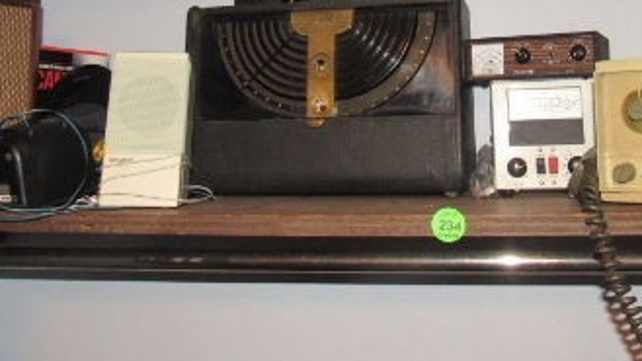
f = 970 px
**Please report the distance between the lens and the black electronic device seen at (332, 98).
a) 1.44 meters b) 0.75 meters**
a

**Point (264, 164) is how far from the camera?
a) 0.75 meters b) 1.44 meters**
b

**Camera-to-point (47, 166) range?
a) 1.40 meters b) 2.74 meters c) 0.71 meters**
a

**How far away from the viewer does point (266, 88) sit?
a) 1.47 meters b) 15.29 meters c) 7.01 meters d) 3.21 meters**
a

